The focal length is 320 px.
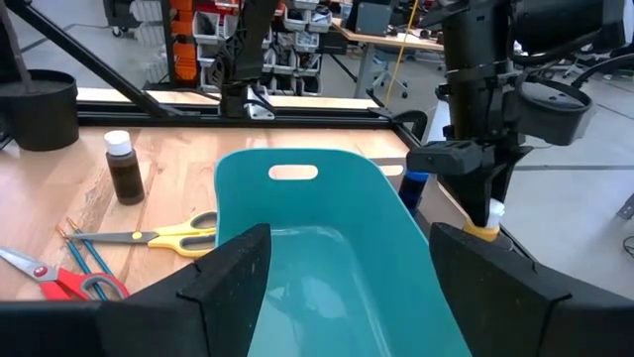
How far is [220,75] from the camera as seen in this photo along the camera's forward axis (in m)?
0.602

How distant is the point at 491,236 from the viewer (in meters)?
0.338

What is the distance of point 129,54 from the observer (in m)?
3.143

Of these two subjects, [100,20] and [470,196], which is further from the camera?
[100,20]

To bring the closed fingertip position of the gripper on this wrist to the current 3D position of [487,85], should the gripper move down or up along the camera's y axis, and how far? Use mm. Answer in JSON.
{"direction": "up", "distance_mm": 101}

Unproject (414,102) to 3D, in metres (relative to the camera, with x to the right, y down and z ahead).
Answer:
(0.997, -0.801, 3.314)

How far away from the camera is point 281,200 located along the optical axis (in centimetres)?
41.3

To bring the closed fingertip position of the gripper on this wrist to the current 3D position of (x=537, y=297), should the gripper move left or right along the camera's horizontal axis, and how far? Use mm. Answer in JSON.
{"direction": "right", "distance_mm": 31}

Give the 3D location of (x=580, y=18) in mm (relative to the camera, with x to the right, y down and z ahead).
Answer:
(183, -113, 222)

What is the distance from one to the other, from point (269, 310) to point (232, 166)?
165mm

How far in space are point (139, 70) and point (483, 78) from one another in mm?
3207

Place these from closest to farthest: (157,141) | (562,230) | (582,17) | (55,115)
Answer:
(582,17), (55,115), (157,141), (562,230)

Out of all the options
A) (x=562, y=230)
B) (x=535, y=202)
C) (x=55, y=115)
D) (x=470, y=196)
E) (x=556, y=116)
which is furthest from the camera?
(x=535, y=202)

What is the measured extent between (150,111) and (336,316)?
0.516m

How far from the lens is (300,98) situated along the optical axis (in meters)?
0.841

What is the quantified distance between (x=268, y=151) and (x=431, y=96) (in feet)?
11.709

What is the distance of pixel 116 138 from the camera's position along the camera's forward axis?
393 mm

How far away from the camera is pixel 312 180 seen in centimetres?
40.8

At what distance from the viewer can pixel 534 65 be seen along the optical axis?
261 millimetres

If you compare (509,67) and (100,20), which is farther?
(100,20)

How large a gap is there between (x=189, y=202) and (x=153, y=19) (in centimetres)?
248.7

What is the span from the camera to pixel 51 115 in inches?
19.28

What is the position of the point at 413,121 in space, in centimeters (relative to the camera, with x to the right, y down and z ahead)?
(22.6, -13.9, 76.1)

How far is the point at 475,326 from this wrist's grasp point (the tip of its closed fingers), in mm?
45

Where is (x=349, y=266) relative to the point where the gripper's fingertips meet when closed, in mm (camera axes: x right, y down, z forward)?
(27, 89, 287)

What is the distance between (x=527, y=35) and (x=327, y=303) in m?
0.311
